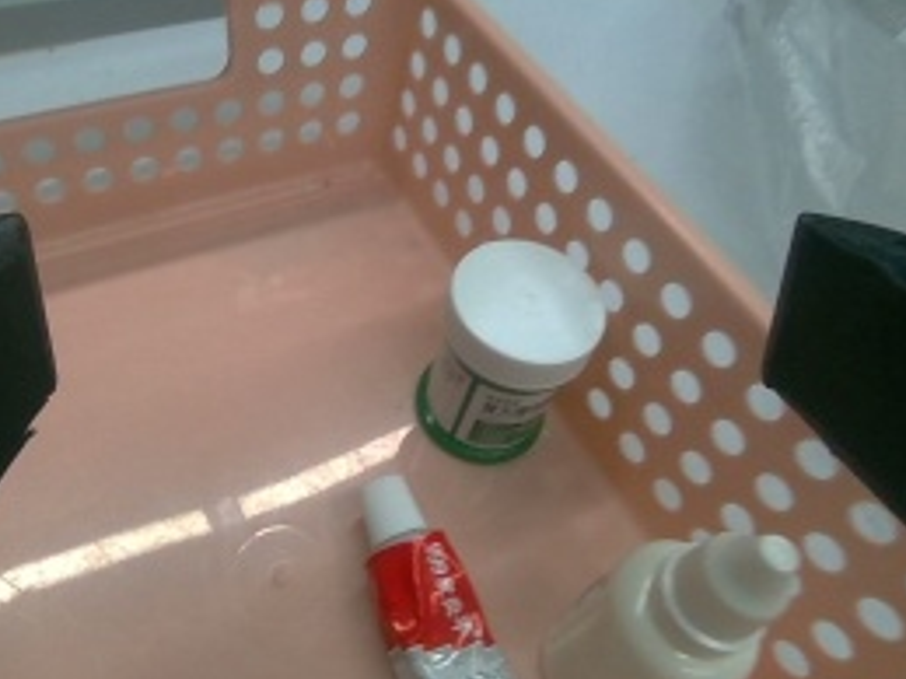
grip width for the small white-lidded jar near x=526, y=316: 3 cm
further back: the small white-lidded jar near x=526, y=316 or the little white dropper bottle: The small white-lidded jar
